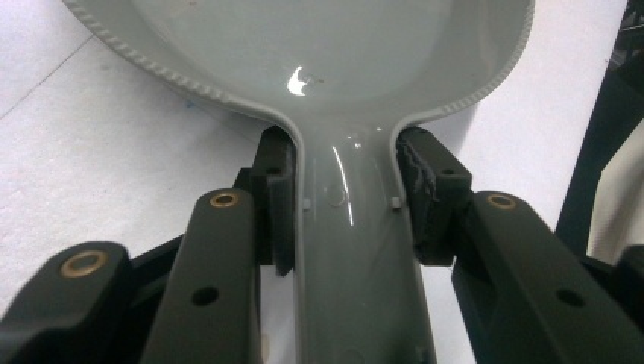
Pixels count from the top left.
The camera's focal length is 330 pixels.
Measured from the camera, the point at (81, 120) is 11cm away.
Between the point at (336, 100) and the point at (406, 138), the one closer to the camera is the point at (406, 138).
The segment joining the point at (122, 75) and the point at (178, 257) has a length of 9cm.
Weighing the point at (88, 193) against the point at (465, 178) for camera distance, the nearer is the point at (465, 178).
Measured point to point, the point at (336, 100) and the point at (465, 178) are 6cm apart.
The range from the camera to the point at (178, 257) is 6cm.
